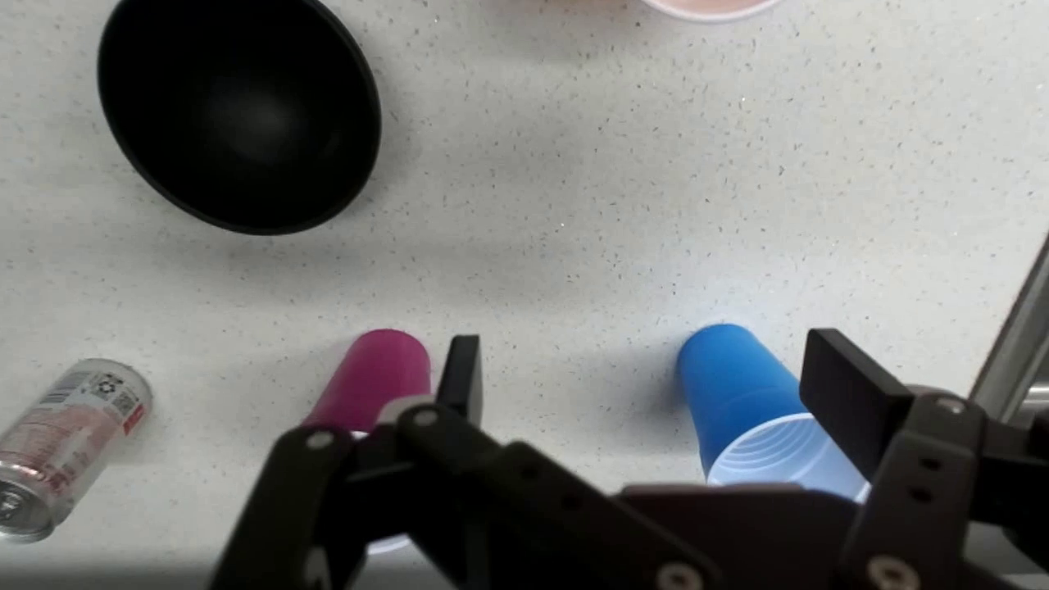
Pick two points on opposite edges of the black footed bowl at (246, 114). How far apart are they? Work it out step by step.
True size ≈ 12.3 cm
Edge pixels: (106, 118), (381, 118)
Size in the image = 381 − 106 = 275 px
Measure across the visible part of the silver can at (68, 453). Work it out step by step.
True size ≈ 5.5 cm
Edge pixels: (21, 415), (97, 477)
Size in the image = √((97 − 21)² + (477 − 415)²) = 98 px
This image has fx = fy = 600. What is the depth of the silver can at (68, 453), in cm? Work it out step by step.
Depth = focal length × true size ÷ size in the image = 600 × 5.5 ÷ 98 = 33.7 cm
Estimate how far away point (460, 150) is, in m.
0.35
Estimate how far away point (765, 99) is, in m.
0.34
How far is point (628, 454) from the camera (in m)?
0.47
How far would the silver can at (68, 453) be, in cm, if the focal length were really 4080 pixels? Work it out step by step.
Depth = focal length × true size ÷ size in the image = 4080 × 5.5 ÷ 98 = 229.0 cm
